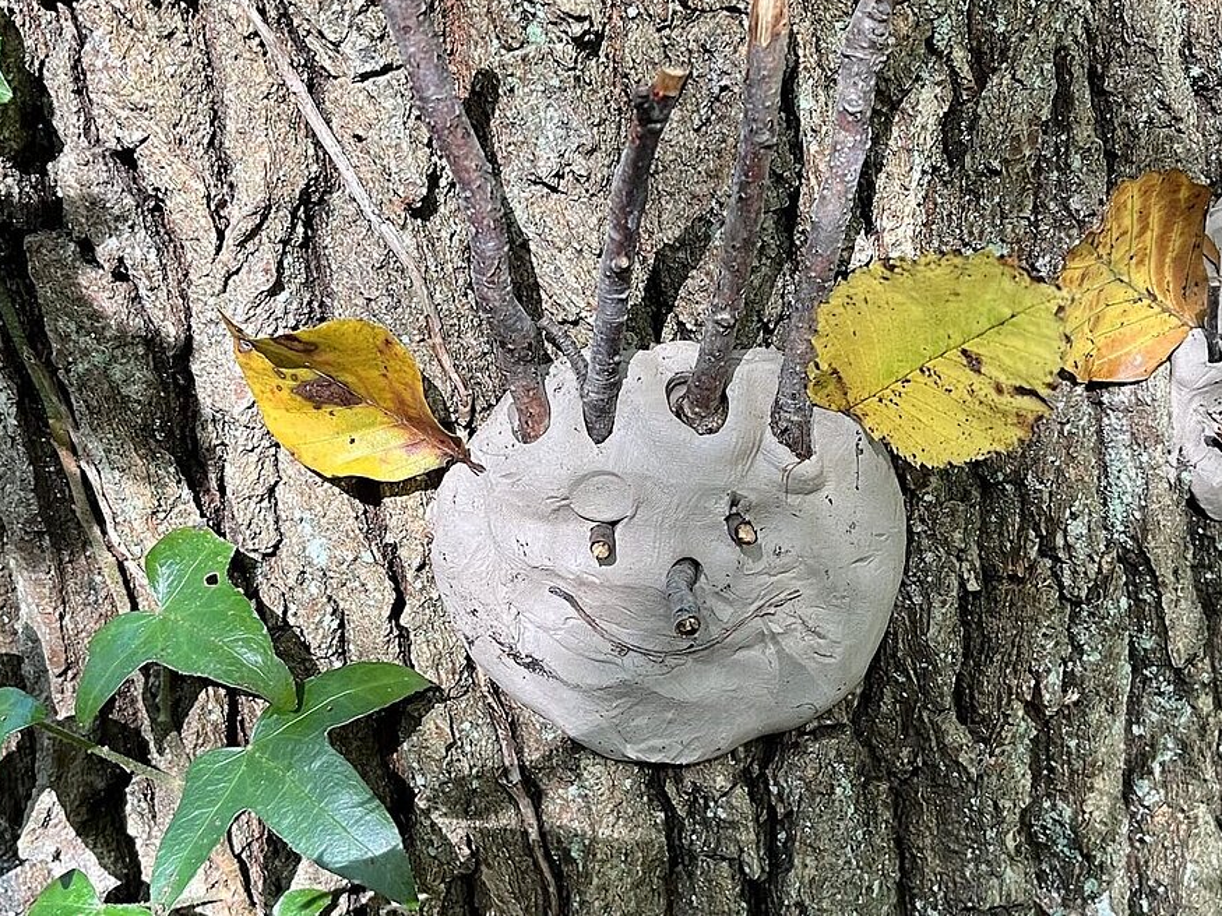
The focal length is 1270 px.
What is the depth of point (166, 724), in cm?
35.3
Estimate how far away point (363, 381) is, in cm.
31.6
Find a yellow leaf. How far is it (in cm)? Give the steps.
Location: (940, 353)
Edge pixels: (816, 363), (1060, 349)
Apparent size = √((1060 - 816)² + (363 - 349)²) = 244 px
Physical size ≈ 5.6 cm
Distance = focal length × physical size / apparent size = 1270 × 5.6 / 244 = 29.1 cm
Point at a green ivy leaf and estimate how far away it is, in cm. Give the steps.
Location: (298, 791)
Edge pixels: (150, 877), (429, 683)
Apparent size = √((429 - 150)² + (877 - 683)²) = 340 px
Physical size ≈ 8.2 cm
Distance = focal length × physical size / apparent size = 1270 × 8.2 / 340 = 30.6 cm
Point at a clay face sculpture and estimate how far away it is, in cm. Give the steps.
Location: (665, 538)
Edge pixels: (437, 564), (902, 564)
Apparent size = 902 - 437 = 465 px
Physical size ≈ 11.4 cm
Distance = focal length × physical size / apparent size = 1270 × 11.4 / 465 = 31.1 cm
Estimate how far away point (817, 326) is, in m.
0.295
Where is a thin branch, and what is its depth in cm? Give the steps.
Location: (624, 249)
Edge pixels: (591, 437), (661, 67)
Apparent size = √((661 - 591)² + (437 - 67)²) = 377 px
Physical size ≈ 8.0 cm
Distance = focal length × physical size / apparent size = 1270 × 8.0 / 377 = 26.9 cm
